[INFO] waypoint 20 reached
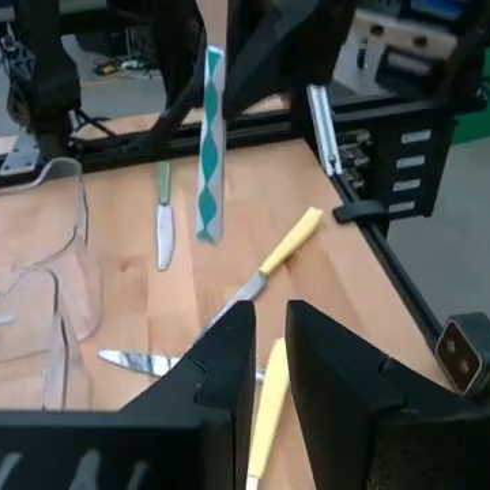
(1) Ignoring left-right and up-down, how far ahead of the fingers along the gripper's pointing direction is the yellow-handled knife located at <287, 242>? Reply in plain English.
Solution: Along where the gripper points, the separation between its tips and the yellow-handled knife located at <287, 242> is 35.0 cm.
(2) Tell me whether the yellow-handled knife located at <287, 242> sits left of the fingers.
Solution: No.
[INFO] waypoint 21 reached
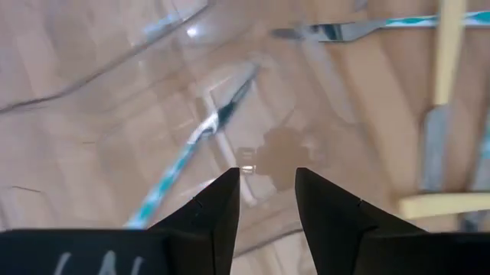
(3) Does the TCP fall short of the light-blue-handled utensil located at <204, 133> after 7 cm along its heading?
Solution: Yes.
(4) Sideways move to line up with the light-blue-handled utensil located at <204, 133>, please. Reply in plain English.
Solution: The lateral shift required before the jaws line up with the light-blue-handled utensil located at <204, 133> is 5.5 cm left.
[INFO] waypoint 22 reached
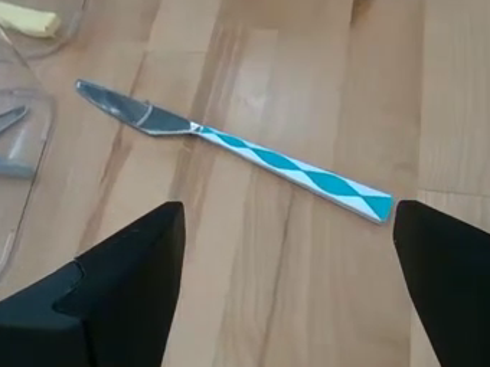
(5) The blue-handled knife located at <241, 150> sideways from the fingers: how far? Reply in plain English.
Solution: Measured left/right from the fingertips, the blue-handled knife located at <241, 150> sits 1.3 cm left.
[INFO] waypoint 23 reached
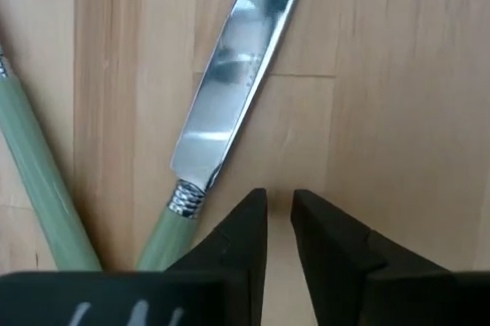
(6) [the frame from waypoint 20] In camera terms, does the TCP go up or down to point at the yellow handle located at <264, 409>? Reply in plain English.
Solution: In the gripper's camera frame, the direction toward the yellow handle located at <264, 409> is down.
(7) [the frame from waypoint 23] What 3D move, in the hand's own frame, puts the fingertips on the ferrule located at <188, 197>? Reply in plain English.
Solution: The three-part move needed to put the fingertips on the ferrule located at <188, 197> is 2.7 cm left, 1.1 cm up and 1.5 cm back.
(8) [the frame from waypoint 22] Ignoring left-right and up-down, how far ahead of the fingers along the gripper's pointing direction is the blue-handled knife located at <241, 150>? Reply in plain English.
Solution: The gripper's remaining advance to be level with the blue-handled knife located at <241, 150> is 16.1 cm.
